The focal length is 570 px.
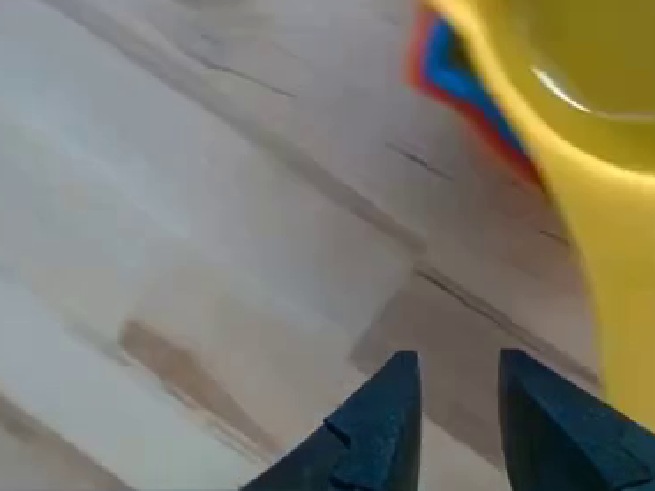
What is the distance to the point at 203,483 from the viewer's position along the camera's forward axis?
0.651ft

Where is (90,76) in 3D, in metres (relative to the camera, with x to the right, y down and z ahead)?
(-0.068, -0.049, 0.180)

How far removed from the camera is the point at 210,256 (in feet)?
0.591

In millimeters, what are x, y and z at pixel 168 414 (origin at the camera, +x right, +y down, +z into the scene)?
(-52, 56, 197)

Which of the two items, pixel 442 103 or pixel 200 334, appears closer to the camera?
pixel 442 103

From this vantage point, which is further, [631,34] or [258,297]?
[258,297]

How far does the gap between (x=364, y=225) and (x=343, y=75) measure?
41 mm

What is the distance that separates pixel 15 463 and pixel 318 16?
18.9 centimetres

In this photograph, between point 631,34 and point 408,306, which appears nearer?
point 631,34

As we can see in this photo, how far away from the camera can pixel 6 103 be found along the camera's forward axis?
0.622ft

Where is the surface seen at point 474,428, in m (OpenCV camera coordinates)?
(0.044, 0.055, 0.166)

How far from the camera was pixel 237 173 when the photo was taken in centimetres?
17.2

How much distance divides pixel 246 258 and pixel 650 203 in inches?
4.75

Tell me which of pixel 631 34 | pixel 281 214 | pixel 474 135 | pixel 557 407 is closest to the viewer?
pixel 557 407

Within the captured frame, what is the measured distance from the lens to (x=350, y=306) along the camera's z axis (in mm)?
170

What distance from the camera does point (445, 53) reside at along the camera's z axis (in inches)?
3.68

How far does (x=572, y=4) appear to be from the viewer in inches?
5.14

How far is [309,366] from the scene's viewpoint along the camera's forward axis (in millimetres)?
178

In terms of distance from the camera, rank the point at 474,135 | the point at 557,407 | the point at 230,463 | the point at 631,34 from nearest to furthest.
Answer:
1. the point at 557,407
2. the point at 631,34
3. the point at 474,135
4. the point at 230,463

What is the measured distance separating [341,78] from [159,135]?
0.187 ft

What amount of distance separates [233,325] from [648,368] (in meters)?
0.123

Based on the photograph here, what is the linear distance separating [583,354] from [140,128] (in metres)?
0.144

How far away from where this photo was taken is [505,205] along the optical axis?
151mm
